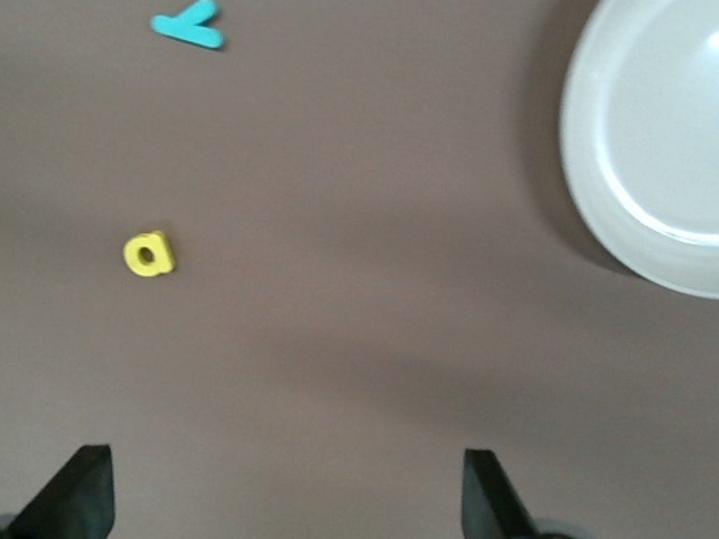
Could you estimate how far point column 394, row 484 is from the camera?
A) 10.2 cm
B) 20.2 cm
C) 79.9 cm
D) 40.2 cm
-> D)
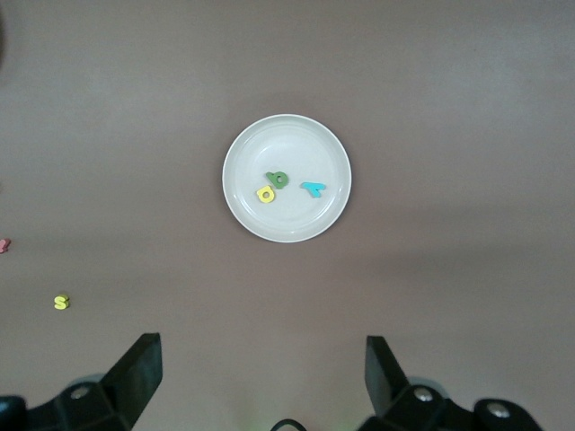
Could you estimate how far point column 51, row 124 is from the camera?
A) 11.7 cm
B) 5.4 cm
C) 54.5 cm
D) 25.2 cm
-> C)
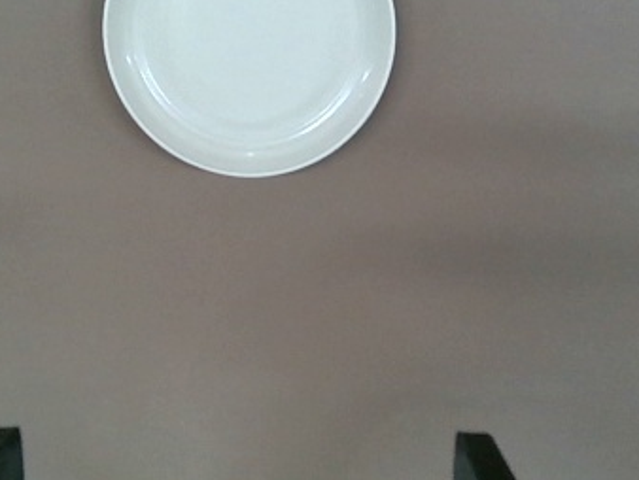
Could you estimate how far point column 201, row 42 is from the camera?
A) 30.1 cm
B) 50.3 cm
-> B)
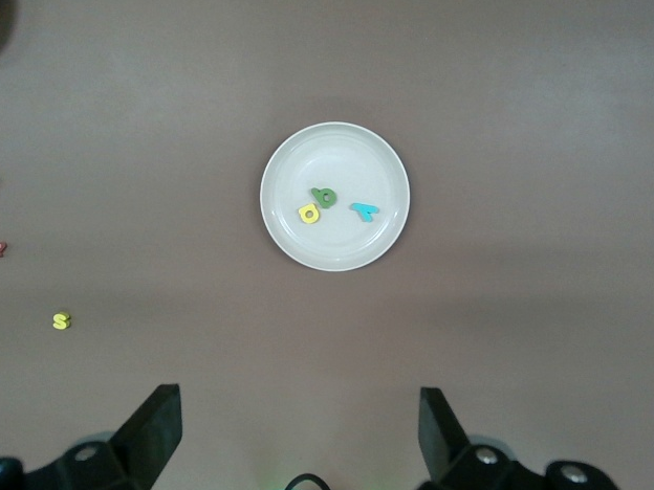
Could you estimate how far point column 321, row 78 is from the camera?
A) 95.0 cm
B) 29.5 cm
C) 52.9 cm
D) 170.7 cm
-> C)
